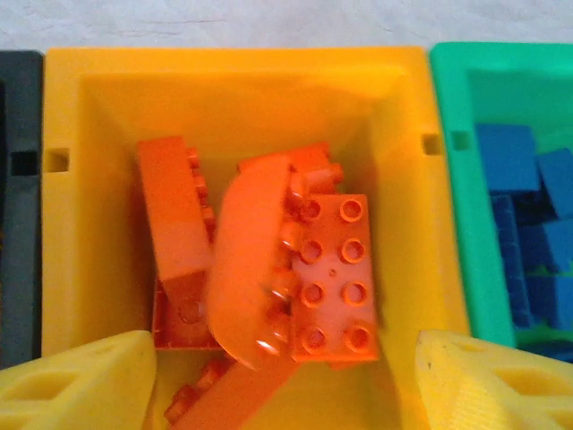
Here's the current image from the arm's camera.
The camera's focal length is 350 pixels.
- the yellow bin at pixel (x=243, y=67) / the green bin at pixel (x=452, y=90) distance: 0.070 m
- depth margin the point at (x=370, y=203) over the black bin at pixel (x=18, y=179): 0.056 m
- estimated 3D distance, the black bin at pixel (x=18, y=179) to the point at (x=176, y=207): 0.049 m
